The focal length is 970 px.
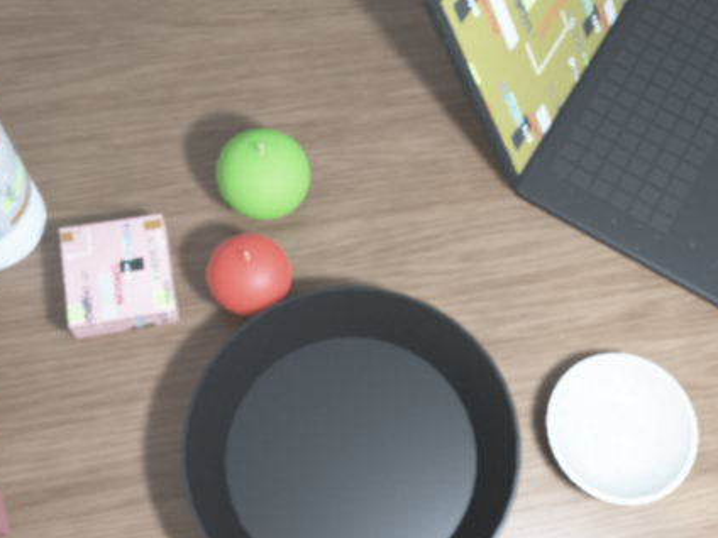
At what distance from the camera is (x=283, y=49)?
863mm

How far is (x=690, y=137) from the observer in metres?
0.832

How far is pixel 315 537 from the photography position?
0.695m

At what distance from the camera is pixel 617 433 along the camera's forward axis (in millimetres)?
733

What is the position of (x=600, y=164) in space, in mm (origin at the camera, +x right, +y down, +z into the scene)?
(207, -89, 818)

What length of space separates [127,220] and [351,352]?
200 mm

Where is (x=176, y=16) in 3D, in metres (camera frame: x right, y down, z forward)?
(-0.159, -0.222, 0.871)

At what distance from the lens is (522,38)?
76.2cm

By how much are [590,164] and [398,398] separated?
264 mm

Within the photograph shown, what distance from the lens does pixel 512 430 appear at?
2.274 ft

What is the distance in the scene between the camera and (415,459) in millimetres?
720

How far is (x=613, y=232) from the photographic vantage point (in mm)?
793

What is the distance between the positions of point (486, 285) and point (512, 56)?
0.183 metres

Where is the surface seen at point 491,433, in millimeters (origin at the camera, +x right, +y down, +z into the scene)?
(99, 123, 711)

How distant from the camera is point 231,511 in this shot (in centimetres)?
69.4
